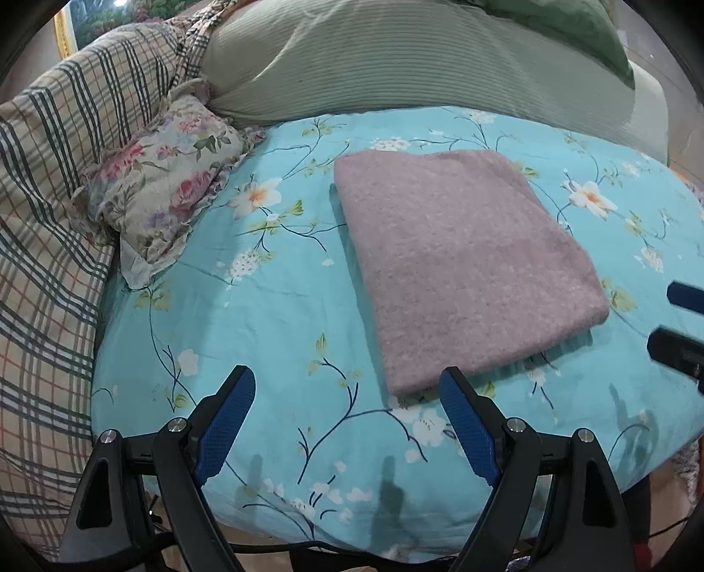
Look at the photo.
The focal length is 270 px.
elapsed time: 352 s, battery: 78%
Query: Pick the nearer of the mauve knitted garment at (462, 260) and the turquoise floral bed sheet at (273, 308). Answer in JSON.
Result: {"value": "mauve knitted garment"}
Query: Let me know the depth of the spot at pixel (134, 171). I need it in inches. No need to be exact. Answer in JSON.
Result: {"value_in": 12}
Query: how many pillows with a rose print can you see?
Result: there's one pillow with a rose print.
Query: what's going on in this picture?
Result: a gripper's dark jaws with blue pads are over a turquoise flowery sheet with a folded mauve cloth on it, with pillows and plaid fabric around the edges.
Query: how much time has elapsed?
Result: 352 seconds have elapsed.
